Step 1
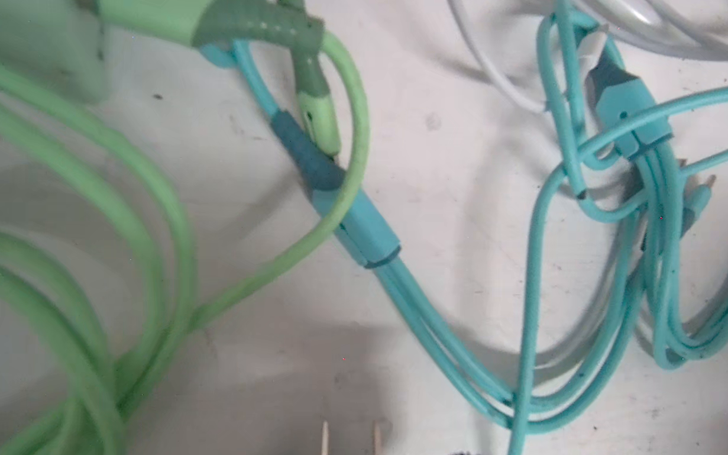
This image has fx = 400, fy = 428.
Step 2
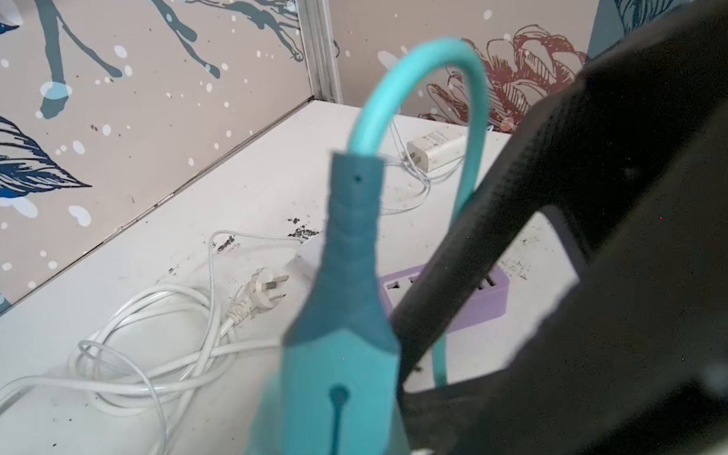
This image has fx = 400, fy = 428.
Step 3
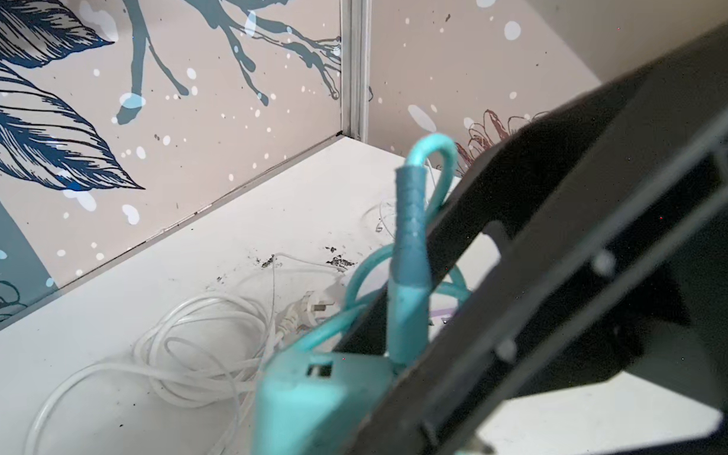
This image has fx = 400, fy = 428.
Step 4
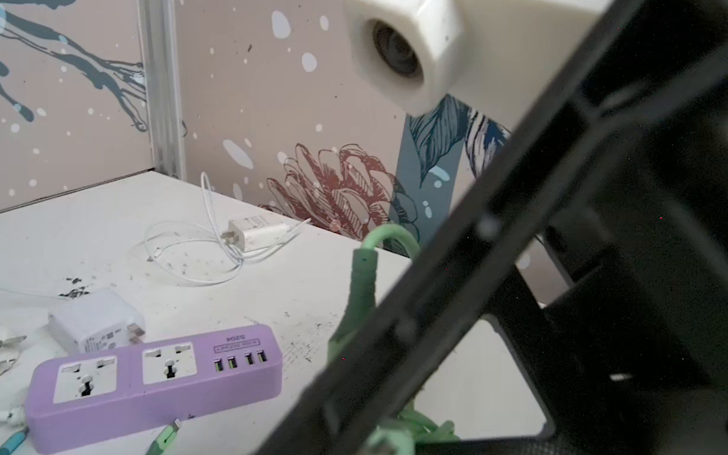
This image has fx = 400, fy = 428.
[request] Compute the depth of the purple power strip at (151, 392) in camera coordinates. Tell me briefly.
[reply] Around 9.7 inches.
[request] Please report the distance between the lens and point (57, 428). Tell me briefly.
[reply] Around 8.8 inches.
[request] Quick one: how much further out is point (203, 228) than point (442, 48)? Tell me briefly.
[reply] Around 16.2 inches, I think.
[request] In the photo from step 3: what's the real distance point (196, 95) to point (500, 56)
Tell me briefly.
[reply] My estimate is 17.5 inches.
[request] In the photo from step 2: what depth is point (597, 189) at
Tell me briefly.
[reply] Estimated at 3.2 inches.
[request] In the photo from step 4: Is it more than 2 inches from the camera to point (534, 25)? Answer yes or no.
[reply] yes
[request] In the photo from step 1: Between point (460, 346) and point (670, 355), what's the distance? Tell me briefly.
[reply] About 4.1 inches, straight-line.
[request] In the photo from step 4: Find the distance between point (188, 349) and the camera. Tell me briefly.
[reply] Approximately 11.2 inches.
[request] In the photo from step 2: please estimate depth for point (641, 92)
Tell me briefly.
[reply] Approximately 2.7 inches.
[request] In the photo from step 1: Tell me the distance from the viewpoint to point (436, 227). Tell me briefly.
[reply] That's 4.6 inches.
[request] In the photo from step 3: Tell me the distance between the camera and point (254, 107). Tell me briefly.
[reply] Around 25.2 inches.
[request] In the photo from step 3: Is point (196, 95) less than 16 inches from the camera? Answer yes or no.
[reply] no
